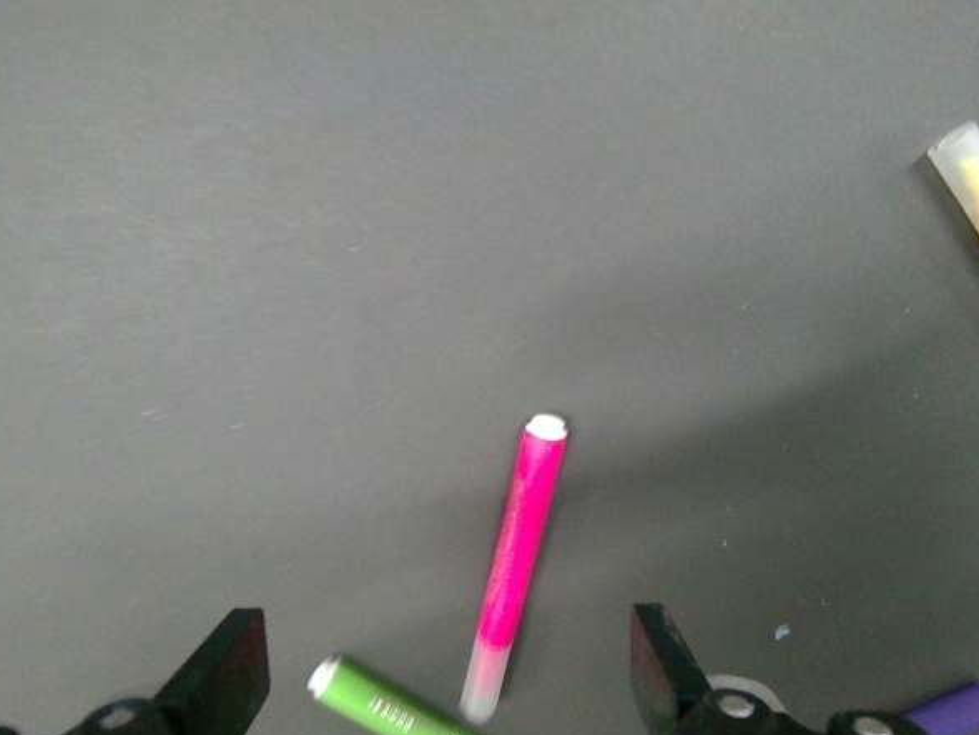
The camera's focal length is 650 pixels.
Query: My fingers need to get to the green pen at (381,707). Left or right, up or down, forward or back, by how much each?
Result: left: 3.6 centimetres; down: 7.2 centimetres; forward: 9.7 centimetres
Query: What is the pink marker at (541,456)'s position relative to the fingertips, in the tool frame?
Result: right: 2.8 centimetres; up: 3.7 centimetres; forward: 7.8 centimetres
